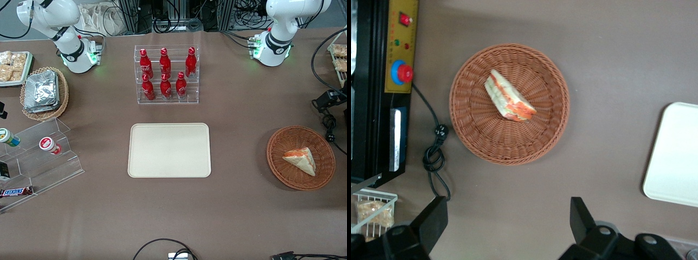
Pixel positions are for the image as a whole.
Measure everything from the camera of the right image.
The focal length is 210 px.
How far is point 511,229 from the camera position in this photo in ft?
2.044

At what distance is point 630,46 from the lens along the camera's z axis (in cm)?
51.8

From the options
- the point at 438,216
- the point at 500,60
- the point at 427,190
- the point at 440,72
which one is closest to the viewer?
the point at 438,216

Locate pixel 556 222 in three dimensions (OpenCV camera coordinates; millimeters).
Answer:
(88, 263, 610)

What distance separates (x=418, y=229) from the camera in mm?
111

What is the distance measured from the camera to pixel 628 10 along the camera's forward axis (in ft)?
1.657

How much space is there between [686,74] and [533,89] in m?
0.383

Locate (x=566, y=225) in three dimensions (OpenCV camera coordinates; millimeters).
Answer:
(118, 270, 610)

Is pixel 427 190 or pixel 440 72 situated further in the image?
pixel 427 190

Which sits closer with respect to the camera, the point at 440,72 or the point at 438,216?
the point at 438,216

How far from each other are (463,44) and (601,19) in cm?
35.1

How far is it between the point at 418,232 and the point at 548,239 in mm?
586

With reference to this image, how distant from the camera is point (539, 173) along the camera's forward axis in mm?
588

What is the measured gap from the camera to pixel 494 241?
24.92 inches

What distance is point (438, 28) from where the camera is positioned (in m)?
0.541

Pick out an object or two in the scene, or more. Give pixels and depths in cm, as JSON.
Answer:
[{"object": "basket", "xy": [476, 140], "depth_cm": 54.8}]

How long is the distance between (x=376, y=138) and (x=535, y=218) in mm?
455

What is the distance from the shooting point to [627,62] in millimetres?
524
